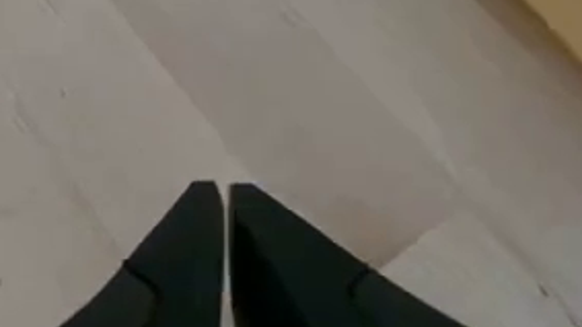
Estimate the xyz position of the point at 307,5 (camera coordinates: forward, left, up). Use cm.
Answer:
(22.7, -0.5, 5.4)

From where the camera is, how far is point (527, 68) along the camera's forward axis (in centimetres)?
22.2

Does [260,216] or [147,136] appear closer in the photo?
[260,216]

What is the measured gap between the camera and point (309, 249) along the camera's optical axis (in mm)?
83

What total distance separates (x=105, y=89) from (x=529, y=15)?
0.457 ft

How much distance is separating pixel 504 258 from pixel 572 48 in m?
0.066

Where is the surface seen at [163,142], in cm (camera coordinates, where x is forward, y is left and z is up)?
(21.6, 4.2, 0.7)

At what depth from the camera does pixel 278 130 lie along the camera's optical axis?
0.217 m

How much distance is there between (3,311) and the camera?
20.4cm

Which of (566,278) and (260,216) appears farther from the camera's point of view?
(566,278)

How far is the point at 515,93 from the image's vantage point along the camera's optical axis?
0.723 feet

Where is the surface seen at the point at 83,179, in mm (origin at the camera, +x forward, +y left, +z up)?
(214, 68, -6)

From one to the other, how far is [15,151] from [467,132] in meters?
0.146

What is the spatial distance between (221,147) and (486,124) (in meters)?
0.082

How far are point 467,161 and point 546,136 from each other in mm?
24

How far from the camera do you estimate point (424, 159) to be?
0.216 m

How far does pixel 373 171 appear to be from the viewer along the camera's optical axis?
21.5 cm

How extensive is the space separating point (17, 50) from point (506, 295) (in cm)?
17.5

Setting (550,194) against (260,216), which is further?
(550,194)

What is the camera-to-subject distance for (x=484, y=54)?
0.223m

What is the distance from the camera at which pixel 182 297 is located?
68 mm
